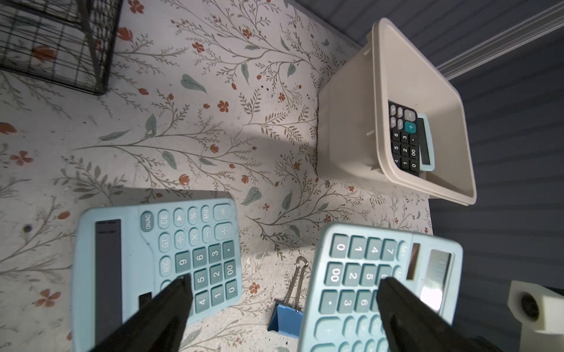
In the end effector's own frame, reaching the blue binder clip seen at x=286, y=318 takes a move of 0.7 cm to the right, 19.0 cm down and 9.2 cm forward.
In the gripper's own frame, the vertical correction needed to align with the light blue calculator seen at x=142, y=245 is 5.1 cm down.
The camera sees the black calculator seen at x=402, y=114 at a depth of 33.3 cm.
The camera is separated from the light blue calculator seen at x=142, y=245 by 18.6 cm.
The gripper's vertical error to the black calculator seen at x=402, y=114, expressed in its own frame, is 2.5 cm up.
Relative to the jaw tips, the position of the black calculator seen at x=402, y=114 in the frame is higher.
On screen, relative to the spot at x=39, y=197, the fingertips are lower.
